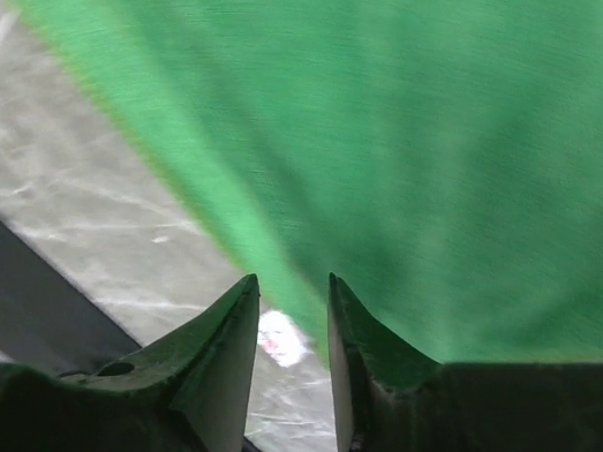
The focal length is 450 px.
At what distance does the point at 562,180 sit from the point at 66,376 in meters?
0.31

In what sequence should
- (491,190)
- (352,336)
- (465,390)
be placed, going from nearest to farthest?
1. (465,390)
2. (352,336)
3. (491,190)

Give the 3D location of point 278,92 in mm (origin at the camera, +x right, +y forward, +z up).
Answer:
(-7, 143, 42)

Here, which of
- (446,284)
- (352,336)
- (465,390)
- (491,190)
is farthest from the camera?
(446,284)

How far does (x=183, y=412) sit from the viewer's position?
0.06 metres

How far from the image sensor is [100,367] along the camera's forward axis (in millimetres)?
286

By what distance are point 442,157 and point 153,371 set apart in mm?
108

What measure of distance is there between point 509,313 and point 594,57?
100mm

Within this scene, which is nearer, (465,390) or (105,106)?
(465,390)

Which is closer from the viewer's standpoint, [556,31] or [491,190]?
[556,31]

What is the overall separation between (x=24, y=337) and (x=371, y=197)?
24.7 centimetres

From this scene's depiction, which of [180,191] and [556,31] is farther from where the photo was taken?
[180,191]

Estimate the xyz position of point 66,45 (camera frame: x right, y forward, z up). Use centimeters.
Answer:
(-7.8, 15.0, 6.0)

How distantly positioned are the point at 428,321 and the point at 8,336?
0.26 meters

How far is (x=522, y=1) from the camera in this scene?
0.11 m

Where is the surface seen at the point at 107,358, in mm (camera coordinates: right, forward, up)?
(-119, 277, -81)

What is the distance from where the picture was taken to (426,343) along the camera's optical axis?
201 millimetres

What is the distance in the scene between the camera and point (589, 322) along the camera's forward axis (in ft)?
0.56

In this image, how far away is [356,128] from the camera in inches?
5.66

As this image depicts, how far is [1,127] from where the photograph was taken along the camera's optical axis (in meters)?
0.18

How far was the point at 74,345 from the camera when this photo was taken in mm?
277

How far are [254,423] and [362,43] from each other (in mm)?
248

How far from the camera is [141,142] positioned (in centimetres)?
16.9
